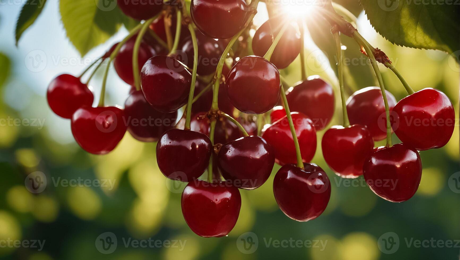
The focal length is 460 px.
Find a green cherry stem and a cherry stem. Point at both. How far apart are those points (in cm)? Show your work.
Green cherry stem: at (193, 76), depth ≈ 17.0 cm
Cherry stem: at (378, 78), depth ≈ 17.5 cm
Offset across the image ≈ 7.0 cm
Depth offset = 17.5 − 17.0 = 0.5 cm
Straight-line distance = √(offset across the image² + depth offset²) = √(7.0² + 0.5²) = 7.0 cm
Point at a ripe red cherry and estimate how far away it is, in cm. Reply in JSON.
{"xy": [424, 119], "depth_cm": 17.0}
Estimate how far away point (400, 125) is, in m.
0.174
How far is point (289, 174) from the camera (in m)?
0.174
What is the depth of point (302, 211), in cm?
17.3
